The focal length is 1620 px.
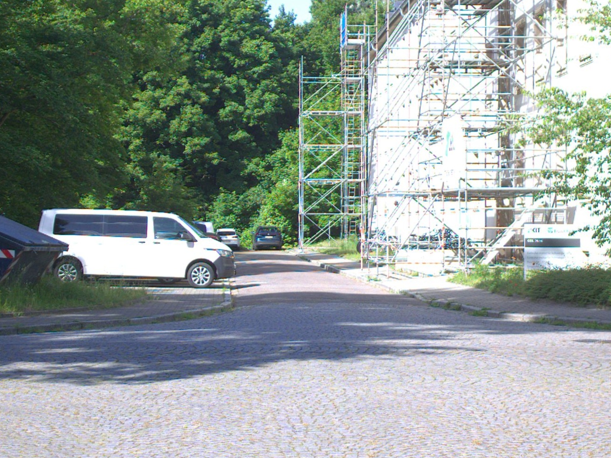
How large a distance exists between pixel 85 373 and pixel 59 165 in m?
40.0

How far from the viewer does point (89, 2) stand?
219ft

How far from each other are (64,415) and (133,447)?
203 cm

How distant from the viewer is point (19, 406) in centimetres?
1354

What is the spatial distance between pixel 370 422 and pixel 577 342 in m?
10.4

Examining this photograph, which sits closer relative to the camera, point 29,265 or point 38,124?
point 29,265

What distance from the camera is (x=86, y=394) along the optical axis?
1463cm

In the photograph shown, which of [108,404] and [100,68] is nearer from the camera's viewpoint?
[108,404]

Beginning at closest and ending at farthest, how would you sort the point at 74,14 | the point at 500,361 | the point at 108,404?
the point at 108,404, the point at 500,361, the point at 74,14

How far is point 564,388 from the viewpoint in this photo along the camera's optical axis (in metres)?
15.7

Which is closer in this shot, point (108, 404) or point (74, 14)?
point (108, 404)

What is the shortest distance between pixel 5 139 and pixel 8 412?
1690 inches

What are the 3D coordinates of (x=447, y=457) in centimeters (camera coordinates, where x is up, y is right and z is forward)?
(-152, 95, 1087)

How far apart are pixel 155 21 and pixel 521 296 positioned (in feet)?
133

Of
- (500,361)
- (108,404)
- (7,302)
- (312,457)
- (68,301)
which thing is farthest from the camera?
(68,301)

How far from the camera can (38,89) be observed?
62.3m

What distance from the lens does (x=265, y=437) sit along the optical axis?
11690 millimetres

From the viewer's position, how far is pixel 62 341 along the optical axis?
21.4 m

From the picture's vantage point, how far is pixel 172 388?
1526cm

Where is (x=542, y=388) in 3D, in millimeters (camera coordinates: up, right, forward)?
(-1539, 2300, 15708)

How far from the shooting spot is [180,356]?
18325 mm

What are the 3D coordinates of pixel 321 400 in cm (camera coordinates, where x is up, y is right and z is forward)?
(-148, 14, 1408)

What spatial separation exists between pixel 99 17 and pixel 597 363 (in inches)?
1986
